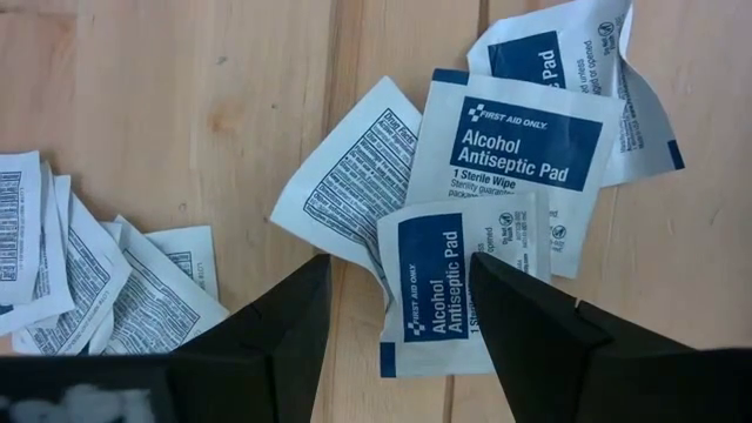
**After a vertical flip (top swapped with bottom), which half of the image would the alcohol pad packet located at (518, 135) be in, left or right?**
right

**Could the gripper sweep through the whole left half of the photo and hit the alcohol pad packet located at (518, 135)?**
no

